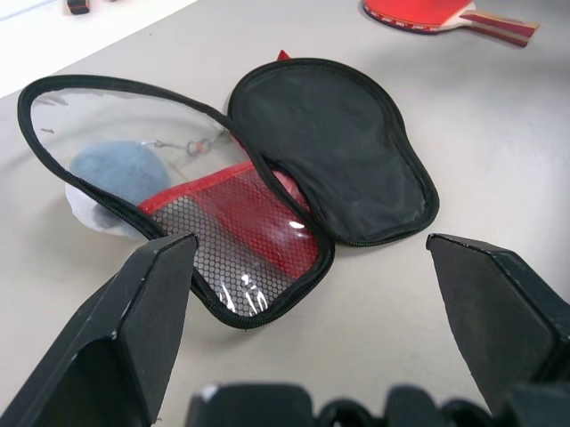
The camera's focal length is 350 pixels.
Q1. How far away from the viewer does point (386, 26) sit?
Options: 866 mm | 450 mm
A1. 450 mm

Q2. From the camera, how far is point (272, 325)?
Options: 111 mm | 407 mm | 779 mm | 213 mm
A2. 213 mm

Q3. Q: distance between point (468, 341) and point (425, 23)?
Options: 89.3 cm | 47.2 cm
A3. 47.2 cm

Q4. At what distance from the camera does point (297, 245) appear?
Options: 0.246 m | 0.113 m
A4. 0.246 m

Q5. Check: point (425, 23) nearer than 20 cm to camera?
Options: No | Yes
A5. No

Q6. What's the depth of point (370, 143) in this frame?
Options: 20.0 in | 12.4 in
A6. 12.4 in

